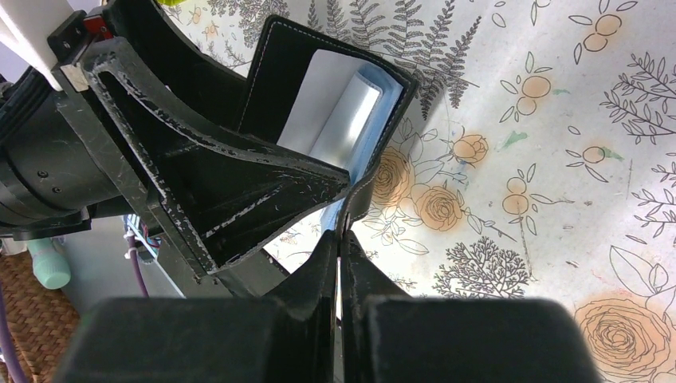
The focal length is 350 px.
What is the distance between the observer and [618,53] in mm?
154

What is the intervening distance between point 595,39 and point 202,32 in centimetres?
31.3

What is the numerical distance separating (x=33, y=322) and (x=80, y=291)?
0.069 meters

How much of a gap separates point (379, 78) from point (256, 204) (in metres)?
0.086

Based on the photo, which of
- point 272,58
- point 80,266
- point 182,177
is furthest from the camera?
point 80,266

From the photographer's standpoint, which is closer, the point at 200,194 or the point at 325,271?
the point at 325,271

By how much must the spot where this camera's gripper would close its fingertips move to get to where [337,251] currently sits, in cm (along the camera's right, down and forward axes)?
(0.0, 0.1, -3.3)

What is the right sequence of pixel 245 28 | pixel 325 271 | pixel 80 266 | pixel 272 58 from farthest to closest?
pixel 80 266 → pixel 245 28 → pixel 272 58 → pixel 325 271

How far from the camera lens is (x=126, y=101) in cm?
11.1

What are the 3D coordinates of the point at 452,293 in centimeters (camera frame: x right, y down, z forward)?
(6.7, 5.9, 20.9)

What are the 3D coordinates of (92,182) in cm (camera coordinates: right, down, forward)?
(-10.8, -0.6, 14.9)

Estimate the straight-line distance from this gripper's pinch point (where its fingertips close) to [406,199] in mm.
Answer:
84

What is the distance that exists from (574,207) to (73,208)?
0.787ft

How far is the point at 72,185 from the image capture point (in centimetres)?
14.7

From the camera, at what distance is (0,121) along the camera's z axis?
135mm

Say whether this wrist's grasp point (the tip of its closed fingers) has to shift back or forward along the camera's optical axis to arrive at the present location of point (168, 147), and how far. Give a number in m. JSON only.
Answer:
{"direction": "back", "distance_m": 0.022}

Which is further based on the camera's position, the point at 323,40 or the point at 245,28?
the point at 245,28

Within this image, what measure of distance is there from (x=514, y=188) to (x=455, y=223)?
0.038 m

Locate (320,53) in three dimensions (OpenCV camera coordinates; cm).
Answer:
(-1.1, -7.7, 18.5)

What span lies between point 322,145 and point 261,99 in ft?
0.154

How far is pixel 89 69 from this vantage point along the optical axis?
0.324 feet

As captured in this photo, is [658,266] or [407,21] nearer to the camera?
[658,266]

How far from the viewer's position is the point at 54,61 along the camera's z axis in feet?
0.387

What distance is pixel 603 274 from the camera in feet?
0.539

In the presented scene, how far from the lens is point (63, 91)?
121 mm

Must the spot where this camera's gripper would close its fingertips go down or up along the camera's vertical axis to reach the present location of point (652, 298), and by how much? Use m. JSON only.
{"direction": "down", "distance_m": 0.028}

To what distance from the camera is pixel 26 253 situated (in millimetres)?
612
